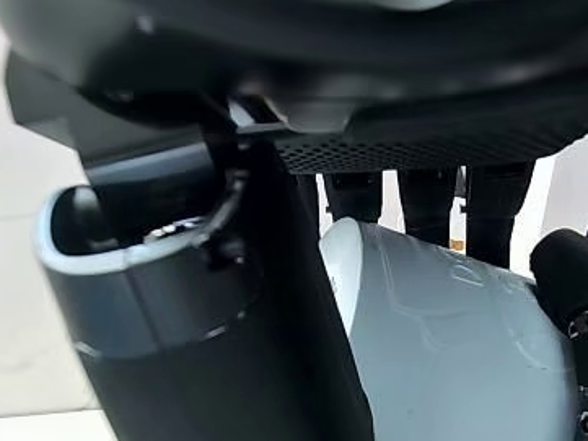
Report the point-to-point distance between the spot at x=440, y=139 and the spot at x=504, y=218. Answer in millimetres.
Answer:
60 mm
Report the point-to-point distance between the spot at x=442, y=205 and the spot at x=149, y=383. Answer in millimetres.
Answer:
99 mm
Report the point-to-point distance between the spot at x=280, y=329 and the spot at x=85, y=240. Answer in millimetres.
Answer:
26 mm
How far is the spot at x=440, y=139 from where the picture was taken (millimetres)?
Answer:
73 mm
